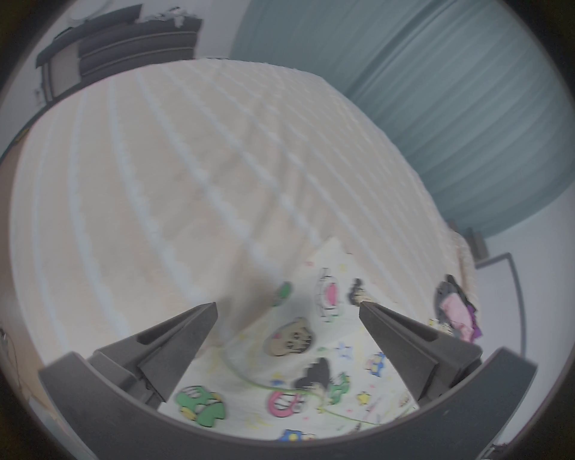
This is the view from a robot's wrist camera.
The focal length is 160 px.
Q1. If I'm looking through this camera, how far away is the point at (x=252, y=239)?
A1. 6.7 in, roughly.

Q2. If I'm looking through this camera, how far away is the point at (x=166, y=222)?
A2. 5.3 in, roughly.

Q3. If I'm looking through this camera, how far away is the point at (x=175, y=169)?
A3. 6.2 in, roughly.

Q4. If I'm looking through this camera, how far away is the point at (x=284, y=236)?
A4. 7.5 in, roughly.

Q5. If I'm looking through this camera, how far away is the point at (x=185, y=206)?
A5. 5.9 in, roughly.

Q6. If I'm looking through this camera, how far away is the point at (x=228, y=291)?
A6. 5.5 in, roughly.

